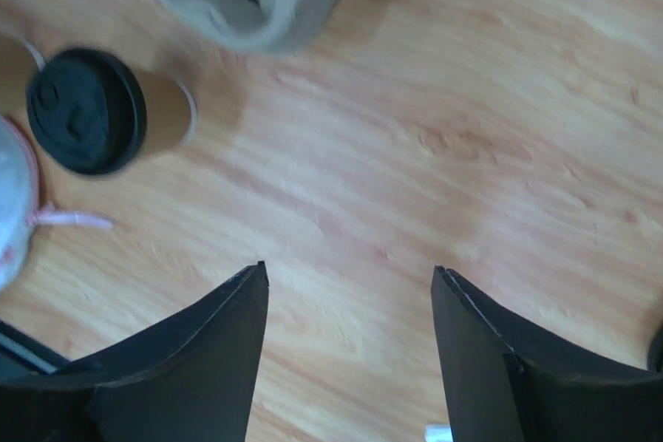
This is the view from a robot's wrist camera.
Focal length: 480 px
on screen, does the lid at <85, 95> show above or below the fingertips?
above

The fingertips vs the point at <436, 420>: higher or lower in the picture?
higher

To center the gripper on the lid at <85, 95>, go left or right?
left

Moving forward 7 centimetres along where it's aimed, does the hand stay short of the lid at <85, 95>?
yes

